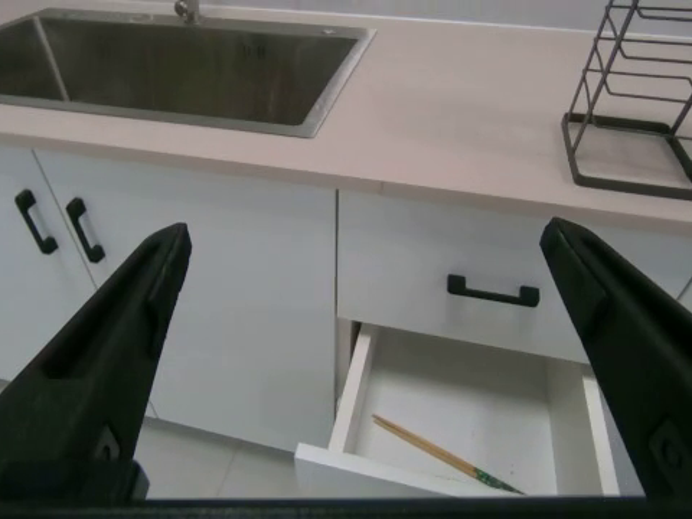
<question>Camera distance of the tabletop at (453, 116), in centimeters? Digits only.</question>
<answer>60.3</answer>
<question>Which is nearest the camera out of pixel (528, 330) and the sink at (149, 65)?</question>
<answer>pixel (528, 330)</answer>
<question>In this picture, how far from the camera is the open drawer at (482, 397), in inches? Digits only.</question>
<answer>30.2</answer>
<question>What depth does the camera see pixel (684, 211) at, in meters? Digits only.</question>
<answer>0.456</answer>
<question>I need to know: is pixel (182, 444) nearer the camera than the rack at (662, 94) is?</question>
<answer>no</answer>
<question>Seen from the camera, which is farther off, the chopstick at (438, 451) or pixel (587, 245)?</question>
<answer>chopstick at (438, 451)</answer>
